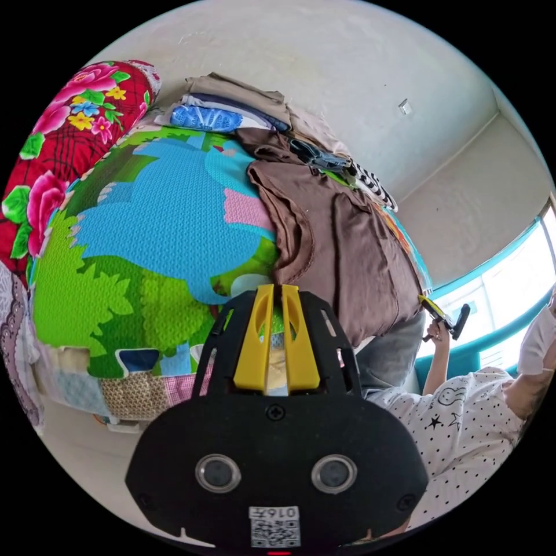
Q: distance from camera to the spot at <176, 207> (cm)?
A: 24.1 centimeters
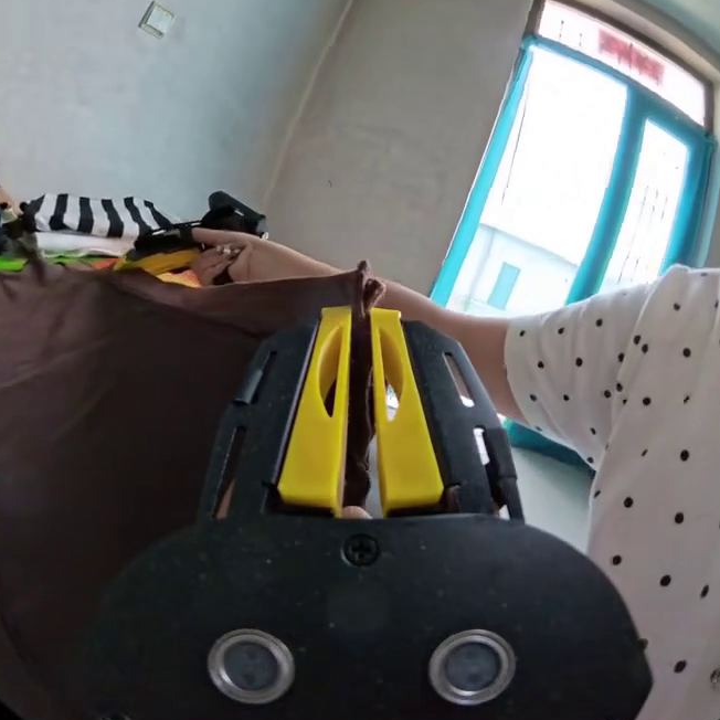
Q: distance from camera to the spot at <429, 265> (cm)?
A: 220.4 centimeters
